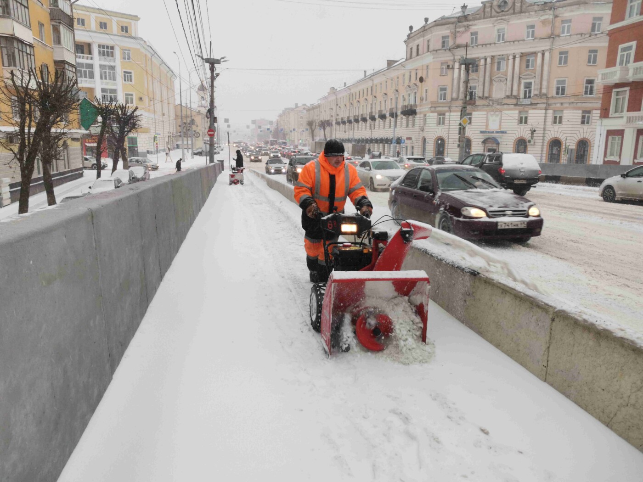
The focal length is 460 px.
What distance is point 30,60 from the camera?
2875 cm

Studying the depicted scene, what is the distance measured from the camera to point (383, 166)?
71.7 feet

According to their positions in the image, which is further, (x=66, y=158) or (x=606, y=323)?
(x=66, y=158)

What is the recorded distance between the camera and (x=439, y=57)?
58844 millimetres

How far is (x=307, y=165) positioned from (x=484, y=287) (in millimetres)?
2194

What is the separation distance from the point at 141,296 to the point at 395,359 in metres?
2.59

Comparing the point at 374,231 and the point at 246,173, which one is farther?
the point at 246,173

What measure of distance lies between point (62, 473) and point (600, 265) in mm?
7574

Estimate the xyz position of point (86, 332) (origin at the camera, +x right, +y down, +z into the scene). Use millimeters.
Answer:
(-1451, 566, 2865)

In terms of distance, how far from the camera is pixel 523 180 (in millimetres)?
18188

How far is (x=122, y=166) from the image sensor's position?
47.3 metres

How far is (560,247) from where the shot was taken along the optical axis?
28.4 feet

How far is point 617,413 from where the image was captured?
2848mm

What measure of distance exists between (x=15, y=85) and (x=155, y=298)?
16.0 m

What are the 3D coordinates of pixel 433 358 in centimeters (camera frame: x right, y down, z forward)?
(96, 100, 397)

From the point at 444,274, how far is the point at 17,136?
19431mm

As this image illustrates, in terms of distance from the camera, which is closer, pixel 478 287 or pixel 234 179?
pixel 478 287

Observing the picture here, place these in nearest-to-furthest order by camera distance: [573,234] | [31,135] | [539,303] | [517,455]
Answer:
[517,455], [539,303], [573,234], [31,135]

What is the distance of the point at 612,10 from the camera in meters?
33.7

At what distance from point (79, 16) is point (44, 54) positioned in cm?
4538

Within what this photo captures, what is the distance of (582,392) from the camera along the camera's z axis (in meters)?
3.11

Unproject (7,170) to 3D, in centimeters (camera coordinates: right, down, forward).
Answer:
(-1690, -379, 2494)

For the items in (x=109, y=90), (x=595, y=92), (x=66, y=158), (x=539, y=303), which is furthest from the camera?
(x=109, y=90)
